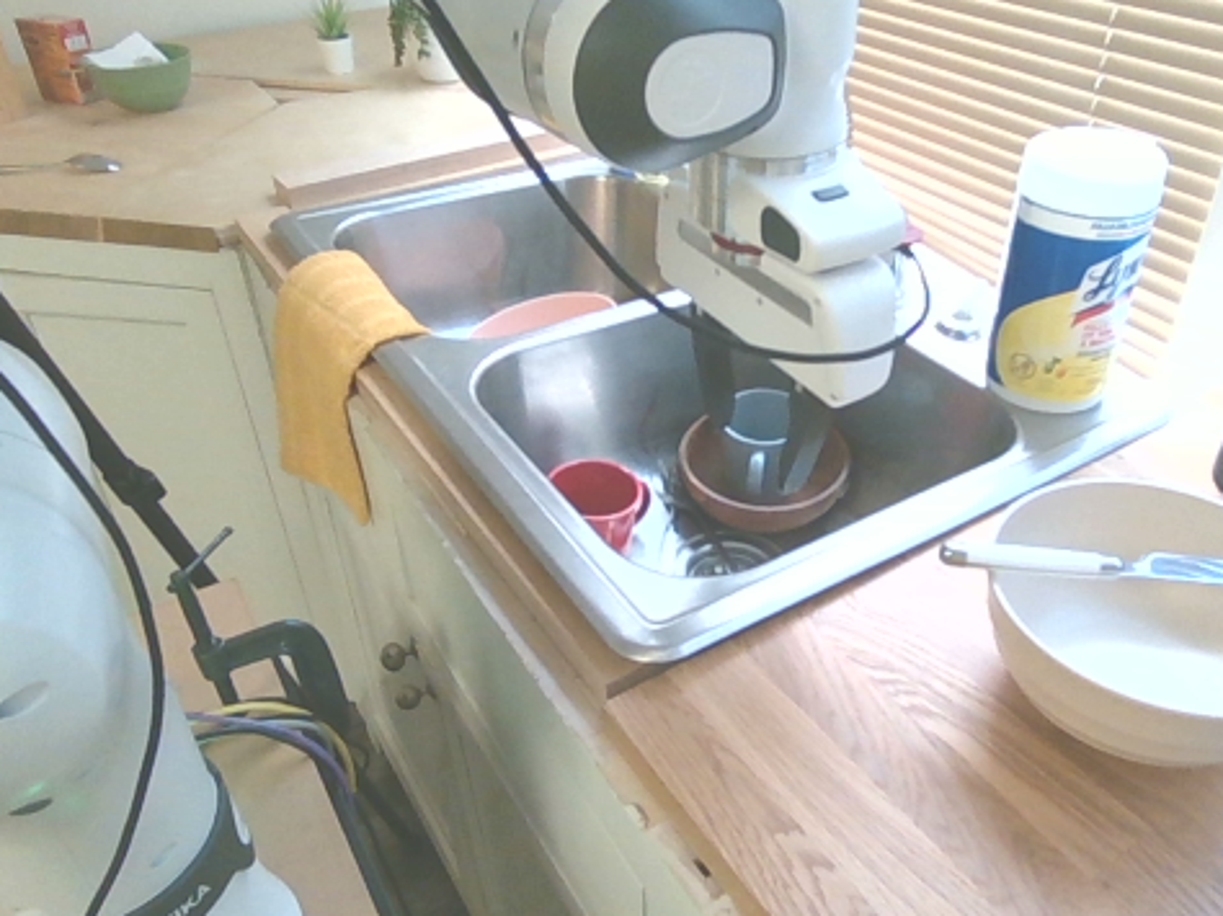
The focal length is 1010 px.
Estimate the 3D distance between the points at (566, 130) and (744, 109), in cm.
8.4
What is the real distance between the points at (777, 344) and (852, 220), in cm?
9.5
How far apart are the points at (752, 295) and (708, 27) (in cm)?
18.7
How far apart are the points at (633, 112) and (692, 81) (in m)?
0.030
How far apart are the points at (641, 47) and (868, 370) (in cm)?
20.9
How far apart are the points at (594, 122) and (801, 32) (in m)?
0.116
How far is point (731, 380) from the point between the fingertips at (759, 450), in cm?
5.2
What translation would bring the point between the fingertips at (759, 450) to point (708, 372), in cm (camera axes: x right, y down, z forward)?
-3.5, -5.3, 0.2
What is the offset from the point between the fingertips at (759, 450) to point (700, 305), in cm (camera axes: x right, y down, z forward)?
-4.1, -9.5, -2.0
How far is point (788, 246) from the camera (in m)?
0.521
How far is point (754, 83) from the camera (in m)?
0.462
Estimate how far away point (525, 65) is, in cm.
47.4
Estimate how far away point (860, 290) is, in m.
0.525
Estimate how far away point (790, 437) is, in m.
0.624
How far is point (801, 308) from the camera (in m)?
0.560
